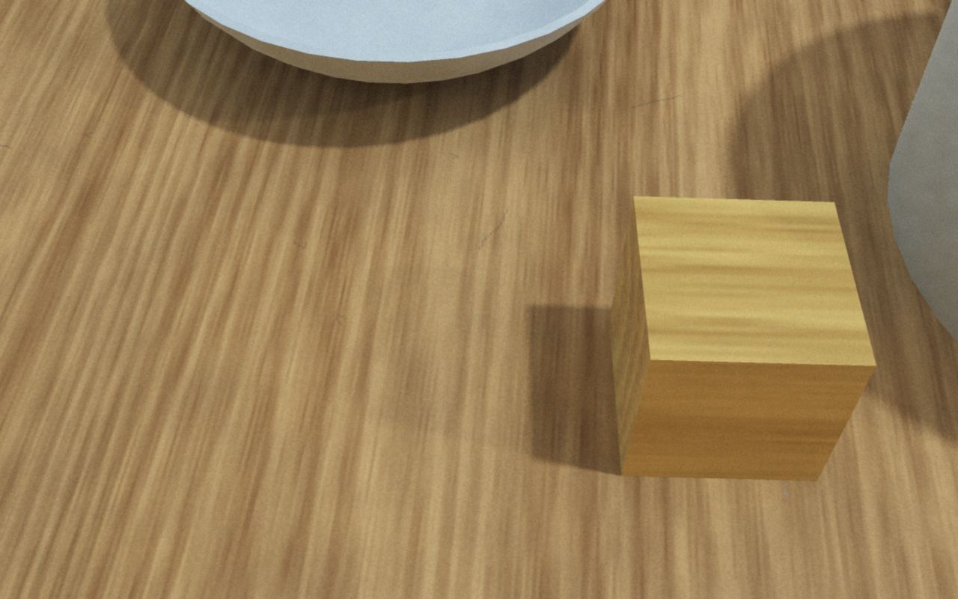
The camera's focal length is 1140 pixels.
[INFO] depth to the cube located at 735,339 (inches): 9
[INFO] the spot at 623,459 range from camera (inches): 10
[INFO] lens-to-spot at 808,239 distance (inches): 10
[INFO] camera depth of the spot at 616,318 (inches): 11
[INFO] range to the spot at 741,537 (inches): 10
